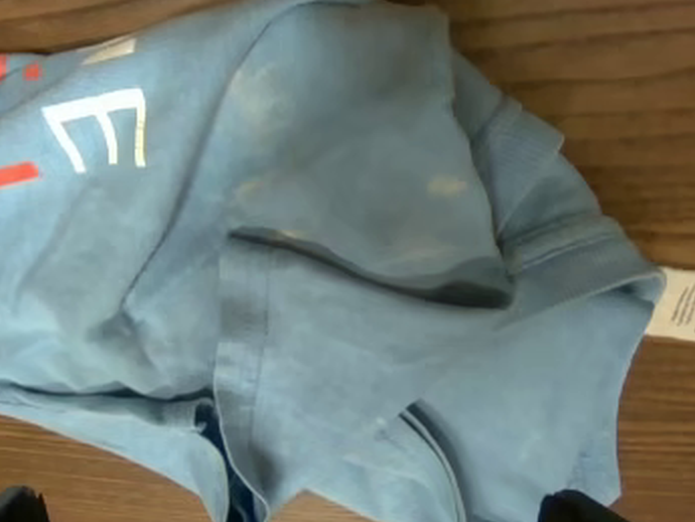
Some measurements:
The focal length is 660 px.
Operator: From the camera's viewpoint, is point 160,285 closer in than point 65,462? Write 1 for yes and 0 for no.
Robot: 1
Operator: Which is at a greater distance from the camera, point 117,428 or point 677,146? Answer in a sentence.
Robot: Point 117,428, it's more distant.
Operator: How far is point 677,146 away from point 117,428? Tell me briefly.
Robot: Around 21.9 cm.
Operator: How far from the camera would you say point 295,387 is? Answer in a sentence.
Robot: Point 295,387 sits about 22.0 cm away.
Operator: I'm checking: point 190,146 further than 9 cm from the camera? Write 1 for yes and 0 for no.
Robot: 1
